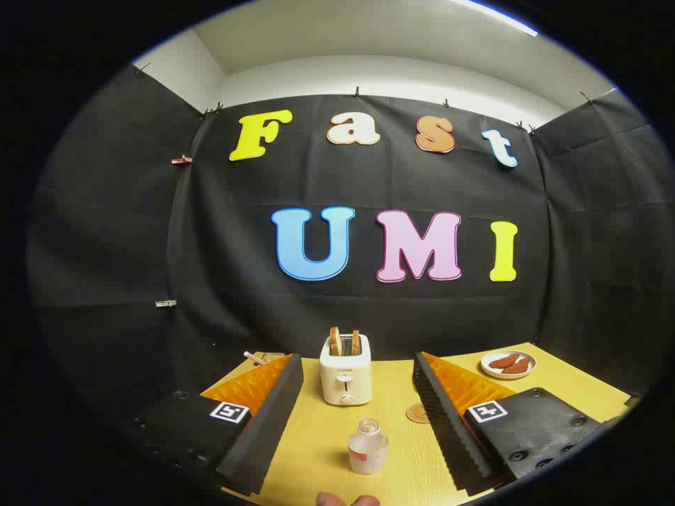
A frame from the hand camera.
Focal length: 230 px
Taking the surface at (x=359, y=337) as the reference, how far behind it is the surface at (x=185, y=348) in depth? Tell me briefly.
That's about 166mm.
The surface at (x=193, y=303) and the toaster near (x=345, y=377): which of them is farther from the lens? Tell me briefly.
The surface at (x=193, y=303) lies farther out.
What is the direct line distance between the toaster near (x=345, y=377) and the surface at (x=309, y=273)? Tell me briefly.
~461mm
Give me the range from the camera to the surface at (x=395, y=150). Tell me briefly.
Close to 853mm.
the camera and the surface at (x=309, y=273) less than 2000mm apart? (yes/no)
Yes
